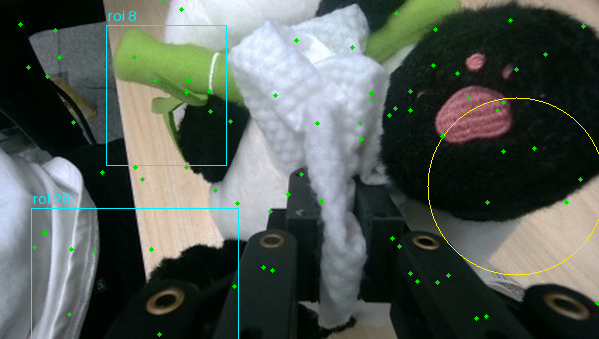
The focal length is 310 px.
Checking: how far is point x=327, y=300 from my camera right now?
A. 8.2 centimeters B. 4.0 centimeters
A
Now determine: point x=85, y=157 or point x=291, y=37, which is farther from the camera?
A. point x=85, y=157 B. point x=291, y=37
A
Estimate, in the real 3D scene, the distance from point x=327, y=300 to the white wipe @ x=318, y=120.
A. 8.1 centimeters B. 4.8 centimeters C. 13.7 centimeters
B
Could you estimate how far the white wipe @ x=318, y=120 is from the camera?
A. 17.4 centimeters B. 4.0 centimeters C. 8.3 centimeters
C
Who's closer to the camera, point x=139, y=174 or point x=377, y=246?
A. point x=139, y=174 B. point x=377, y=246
B
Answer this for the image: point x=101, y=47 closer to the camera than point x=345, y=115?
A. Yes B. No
B
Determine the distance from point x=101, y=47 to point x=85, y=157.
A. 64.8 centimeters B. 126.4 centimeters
B
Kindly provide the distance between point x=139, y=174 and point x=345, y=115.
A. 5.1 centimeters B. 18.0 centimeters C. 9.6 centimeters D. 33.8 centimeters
B
